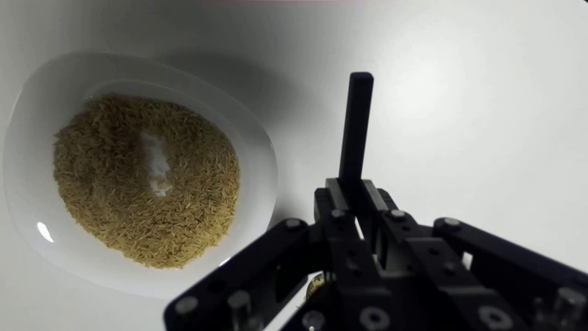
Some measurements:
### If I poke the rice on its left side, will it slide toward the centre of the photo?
yes

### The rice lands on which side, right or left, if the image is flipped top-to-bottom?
left

